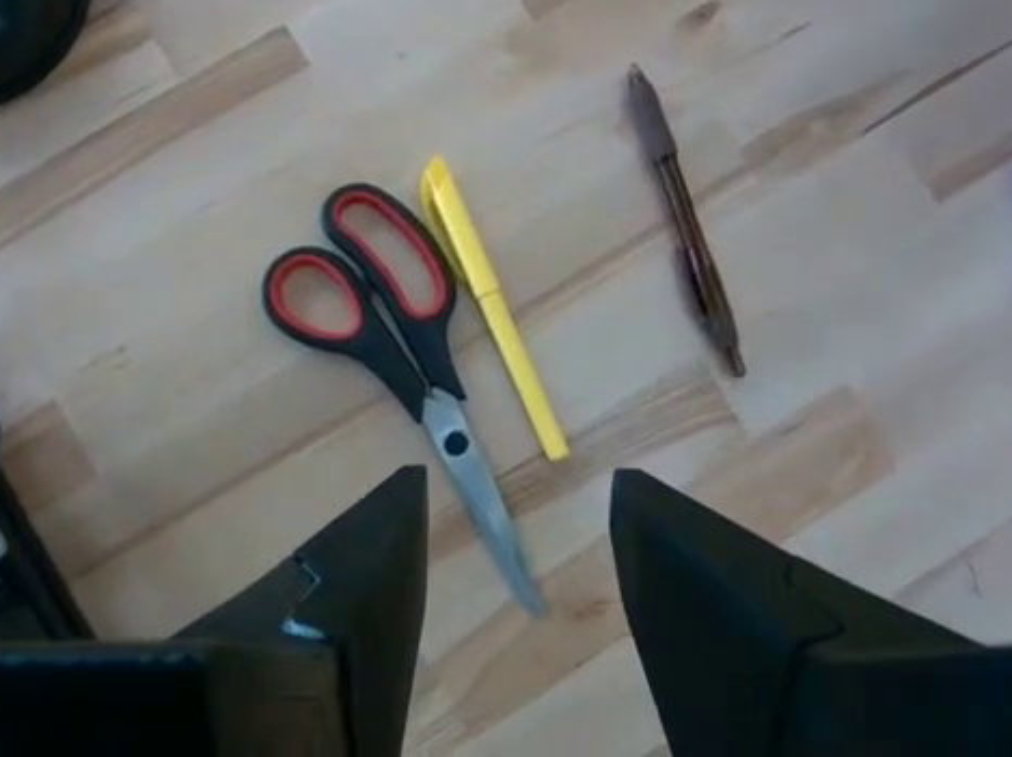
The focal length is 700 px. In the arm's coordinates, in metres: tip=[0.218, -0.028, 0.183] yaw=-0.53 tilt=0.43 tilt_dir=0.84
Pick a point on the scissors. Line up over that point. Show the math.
Scissors: pixel (389, 348)
Spot straight below the gripper: (445, 451)
Gap right in the image ≈ -0.023 m
Gap up in the image ≈ 0.042 m
Image right, in the arm's axes = (cos(yaw), sin(yaw)) = (cos(-0.53), sin(-0.53)) = (0.863, -0.506)
Image up, in the arm's axes = (-sin(yaw), cos(yaw)) = (0.506, 0.863)
Move = gap right × image right + gap up × image up = -0.023 × (0.863, -0.506) + 0.042 × (0.506, 0.863) = (0.001, 0.048) m
Goal = tip + move = (0.218, -0.028) + (0.001, 0.048) = (0.219, 0.020) m
Length of the move = √(0.001² + 0.048²) = 0.048 m
Lined up to begin with (within 0.02 m)? 0.048 ≥ 0.02, so no
